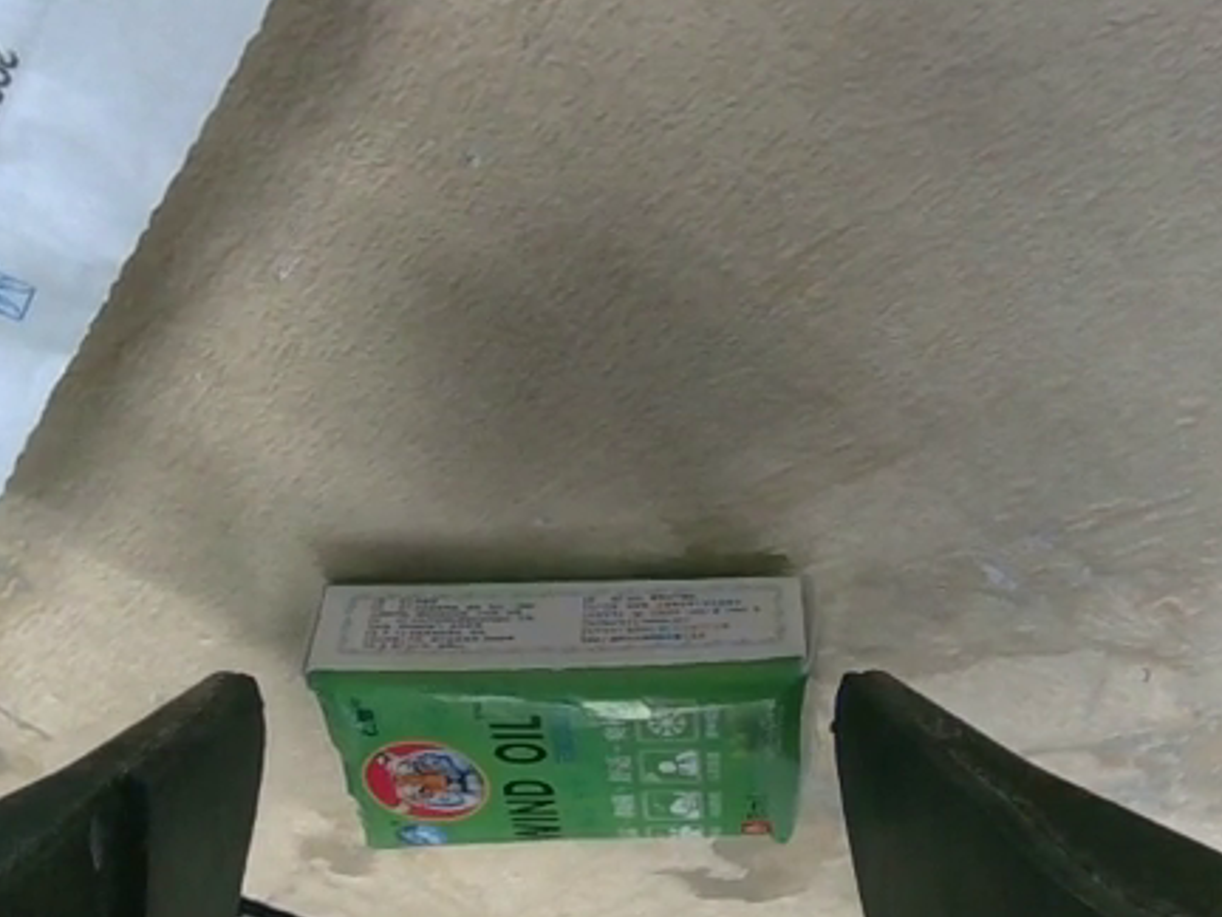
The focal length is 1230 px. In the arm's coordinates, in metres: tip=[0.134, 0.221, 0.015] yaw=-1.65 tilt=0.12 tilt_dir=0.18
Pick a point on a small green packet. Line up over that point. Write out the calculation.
Small green packet: at (550, 711)
Going straight down, the gripper lands at: (547, 694)
Gap right in the picture ≈ 0.001 m
Gap up in the picture ≈ 0.009 m
Picture right, in the arm's axes = (cos(yaw), sin(yaw)) = (cos(-1.65), sin(-1.65)) = (-0.079, -0.997)
Picture up, in the arm's axes = (-sin(yaw), cos(yaw)) = (0.997, -0.079)
Move = gap right * picture right + gap up * picture up = 0.001 * (-0.079, -0.997) + 0.009 * (0.997, -0.079) = (0.009, -0.002) m
New position = tip + move = (0.134, 0.221) + (0.009, -0.002) = (0.143, 0.219) m
Length of the move = sqrt(0.009^2 + (-0.002)^2) = 0.009 m
Lined up before moving (within 0.02 m)? 0.009 < 0.02, so yes
